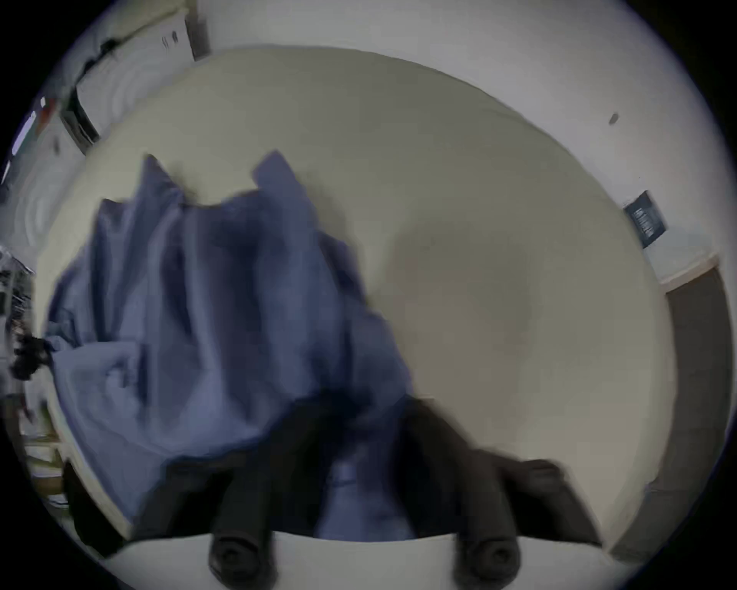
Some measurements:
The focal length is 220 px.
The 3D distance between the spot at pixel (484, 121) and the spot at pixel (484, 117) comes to 16 mm.
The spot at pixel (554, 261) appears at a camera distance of 161 mm.
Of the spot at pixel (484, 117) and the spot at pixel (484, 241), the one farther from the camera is the spot at pixel (484, 117).
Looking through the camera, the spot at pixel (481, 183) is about 171 mm away.
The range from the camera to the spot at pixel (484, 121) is 221 mm.
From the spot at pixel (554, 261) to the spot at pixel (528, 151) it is 187 mm.
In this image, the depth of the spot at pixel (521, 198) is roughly 172 mm.
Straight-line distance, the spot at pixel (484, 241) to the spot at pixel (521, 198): 82 mm.
